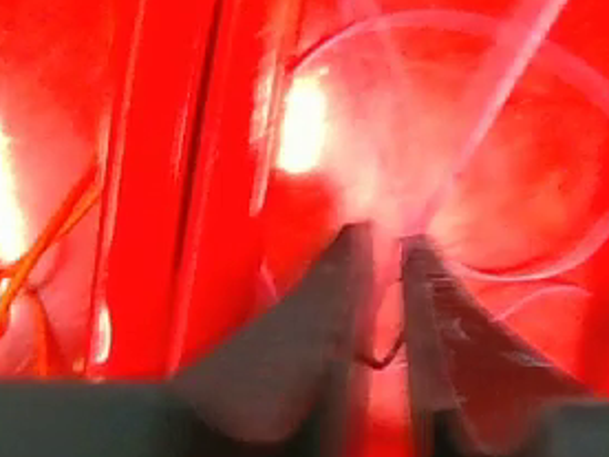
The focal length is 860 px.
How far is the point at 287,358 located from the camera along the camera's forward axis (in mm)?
91

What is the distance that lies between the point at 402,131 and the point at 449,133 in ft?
0.04

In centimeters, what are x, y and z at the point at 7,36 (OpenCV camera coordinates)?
(-6.1, -4.0, 18.0)

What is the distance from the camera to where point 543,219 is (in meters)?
0.20

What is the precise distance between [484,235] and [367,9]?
0.06 m

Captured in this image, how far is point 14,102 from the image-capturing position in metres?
0.18

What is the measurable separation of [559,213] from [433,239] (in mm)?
31

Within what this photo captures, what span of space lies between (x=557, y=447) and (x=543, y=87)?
0.535 feet

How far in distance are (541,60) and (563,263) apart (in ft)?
0.16

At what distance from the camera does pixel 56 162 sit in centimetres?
18.6

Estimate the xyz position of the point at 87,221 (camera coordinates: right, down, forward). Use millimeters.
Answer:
(-45, -2, 187)

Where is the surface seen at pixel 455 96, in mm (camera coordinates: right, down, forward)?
(34, -30, 191)

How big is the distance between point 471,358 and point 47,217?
0.395 feet

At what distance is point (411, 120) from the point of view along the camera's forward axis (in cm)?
19.1

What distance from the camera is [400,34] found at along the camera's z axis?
7.36 inches

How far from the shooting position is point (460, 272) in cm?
20.0

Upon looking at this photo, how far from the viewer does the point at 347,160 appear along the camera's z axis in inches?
7.51

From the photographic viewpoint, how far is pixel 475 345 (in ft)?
0.31
